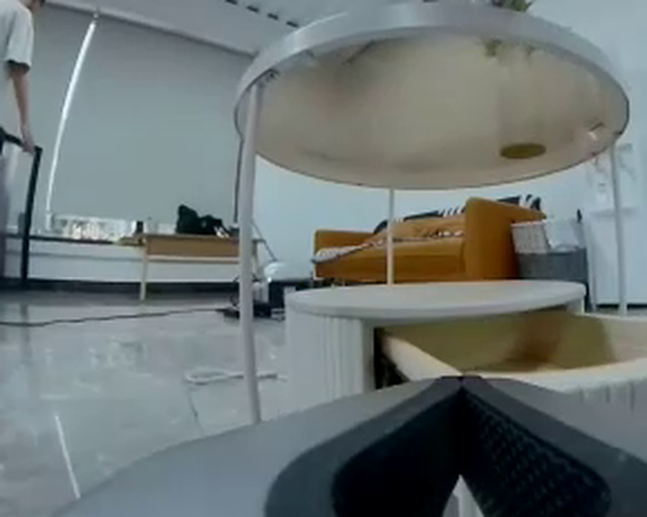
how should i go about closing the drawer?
push the middle of its front gently and evenly until it slides all the way in.
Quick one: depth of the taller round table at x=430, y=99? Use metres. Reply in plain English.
The range from the camera to the taller round table at x=430, y=99 is 0.35 m.
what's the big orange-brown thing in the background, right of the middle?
a sofa
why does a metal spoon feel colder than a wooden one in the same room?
metal conducts heat away from your hand faster than wood does.
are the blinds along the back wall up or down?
they're mostly pulled down, with a small gap at the bottom.
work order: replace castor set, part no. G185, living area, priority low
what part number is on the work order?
G185
